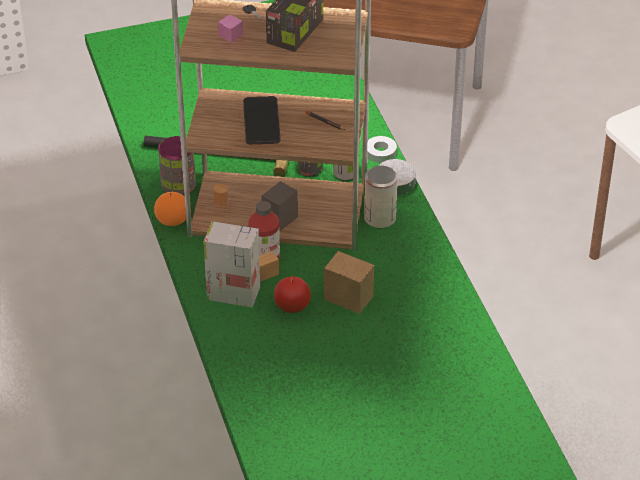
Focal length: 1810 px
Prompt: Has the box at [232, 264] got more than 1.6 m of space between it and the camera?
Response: yes

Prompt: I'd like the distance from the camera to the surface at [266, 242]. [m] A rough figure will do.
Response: 3.6 m

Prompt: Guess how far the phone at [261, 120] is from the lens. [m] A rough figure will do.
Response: 3.6 m

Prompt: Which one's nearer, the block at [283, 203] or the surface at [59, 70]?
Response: the block at [283, 203]

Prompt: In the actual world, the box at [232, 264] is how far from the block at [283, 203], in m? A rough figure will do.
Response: 0.2 m

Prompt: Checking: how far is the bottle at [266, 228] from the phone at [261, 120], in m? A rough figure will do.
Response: 0.2 m

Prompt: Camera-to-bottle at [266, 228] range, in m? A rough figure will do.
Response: 3.6 m

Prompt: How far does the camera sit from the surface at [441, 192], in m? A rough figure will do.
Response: 5.1 m

